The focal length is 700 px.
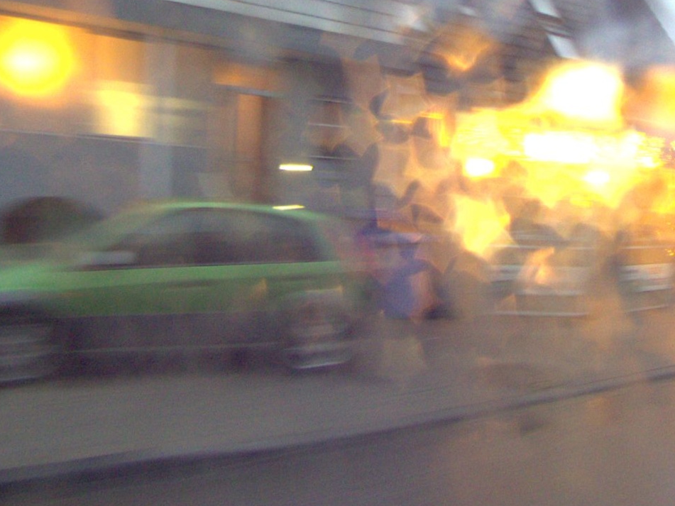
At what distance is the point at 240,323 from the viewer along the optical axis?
6.03 metres

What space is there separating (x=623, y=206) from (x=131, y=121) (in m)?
6.63

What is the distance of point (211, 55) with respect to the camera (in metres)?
9.46

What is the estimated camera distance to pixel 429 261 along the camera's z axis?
9.12 meters

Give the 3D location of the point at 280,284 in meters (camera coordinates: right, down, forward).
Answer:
(-0.49, 0.26, 6.13)

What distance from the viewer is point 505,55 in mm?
14021

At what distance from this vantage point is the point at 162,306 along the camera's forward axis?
5.79 metres

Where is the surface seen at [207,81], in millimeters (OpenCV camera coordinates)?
(-1746, -2231, 9435)

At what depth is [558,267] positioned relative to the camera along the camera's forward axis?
29.8 ft

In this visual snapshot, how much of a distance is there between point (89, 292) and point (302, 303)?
67.7 inches

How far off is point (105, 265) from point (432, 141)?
190 inches

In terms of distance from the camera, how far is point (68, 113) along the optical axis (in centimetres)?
863

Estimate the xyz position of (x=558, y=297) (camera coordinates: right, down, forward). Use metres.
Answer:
(2.92, 0.57, 9.12)

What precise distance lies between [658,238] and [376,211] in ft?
13.9

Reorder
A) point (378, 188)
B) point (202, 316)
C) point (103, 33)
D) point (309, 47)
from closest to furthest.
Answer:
point (202, 316)
point (103, 33)
point (309, 47)
point (378, 188)

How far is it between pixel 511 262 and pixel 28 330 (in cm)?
581

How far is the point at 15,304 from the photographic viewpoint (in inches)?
213

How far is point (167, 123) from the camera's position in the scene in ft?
30.3

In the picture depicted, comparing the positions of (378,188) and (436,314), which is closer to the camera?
(436,314)

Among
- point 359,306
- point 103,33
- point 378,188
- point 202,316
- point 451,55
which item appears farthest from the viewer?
point 451,55

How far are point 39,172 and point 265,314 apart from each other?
4.03 m

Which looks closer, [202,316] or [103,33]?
[202,316]
